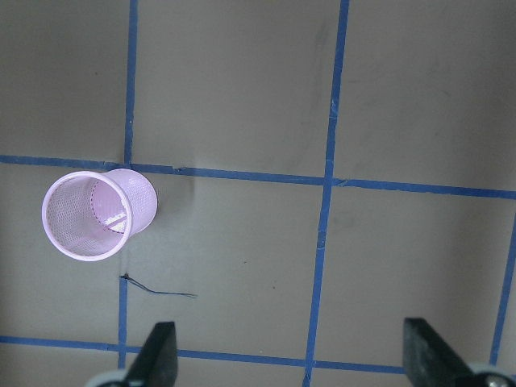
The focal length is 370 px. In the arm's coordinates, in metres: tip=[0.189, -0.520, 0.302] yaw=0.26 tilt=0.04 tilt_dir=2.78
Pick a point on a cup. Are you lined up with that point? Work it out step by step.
Cup: at (97, 214)
Spot straight below the gripper: (277, 222)
Error right in the image ≈ -0.221 m
Error up in the image ≈ 0.015 m
Image right, in the arm's axes = (cos(yaw), sin(yaw)) = (cos(0.26), sin(0.26)) = (0.966, 0.257)
Image up, in the arm's axes = (-sin(yaw), cos(yaw)) = (-0.257, 0.966)
Move = error right * image right + error up * image up = -0.221 * (0.966, 0.257) + 0.015 * (-0.257, 0.966) = (-0.217, -0.042) m
New position = tip + move = (0.189, -0.520) + (-0.217, -0.042) = (-0.028, -0.562) m
Distance to move = sqrt((-0.217)^2 + (-0.042)^2) = 0.221 m
Lined up (within 0.02 m)? 0.221 >= 0.02, so no
